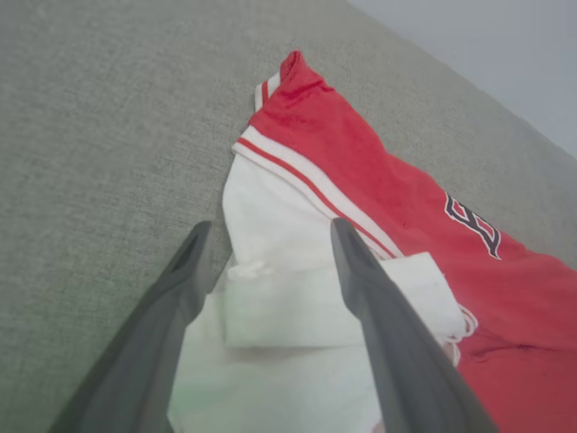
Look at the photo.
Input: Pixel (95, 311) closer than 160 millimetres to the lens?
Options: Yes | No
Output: Yes
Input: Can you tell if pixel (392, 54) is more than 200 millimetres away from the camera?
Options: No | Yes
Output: Yes
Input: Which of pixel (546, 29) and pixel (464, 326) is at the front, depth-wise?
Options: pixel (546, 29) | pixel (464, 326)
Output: pixel (464, 326)
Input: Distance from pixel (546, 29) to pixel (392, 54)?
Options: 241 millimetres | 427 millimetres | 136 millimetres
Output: 427 millimetres
